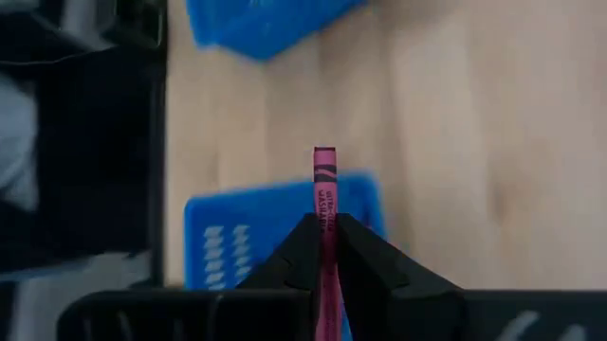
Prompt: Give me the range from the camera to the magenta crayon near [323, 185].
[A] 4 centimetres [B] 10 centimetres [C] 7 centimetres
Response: B

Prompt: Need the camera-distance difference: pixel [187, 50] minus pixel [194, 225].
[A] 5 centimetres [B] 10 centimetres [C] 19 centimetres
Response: B

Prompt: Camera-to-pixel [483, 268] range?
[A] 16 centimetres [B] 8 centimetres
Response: A

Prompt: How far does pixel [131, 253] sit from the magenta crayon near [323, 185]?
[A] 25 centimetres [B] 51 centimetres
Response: A

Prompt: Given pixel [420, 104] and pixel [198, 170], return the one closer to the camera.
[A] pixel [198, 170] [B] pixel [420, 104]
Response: B

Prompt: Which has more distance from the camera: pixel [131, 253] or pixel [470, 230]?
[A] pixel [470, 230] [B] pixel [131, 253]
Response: B

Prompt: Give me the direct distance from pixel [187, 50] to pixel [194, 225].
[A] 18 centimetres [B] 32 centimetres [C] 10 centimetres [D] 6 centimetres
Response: A

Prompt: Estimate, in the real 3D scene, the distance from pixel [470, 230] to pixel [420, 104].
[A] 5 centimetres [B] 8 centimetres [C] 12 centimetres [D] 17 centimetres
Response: B

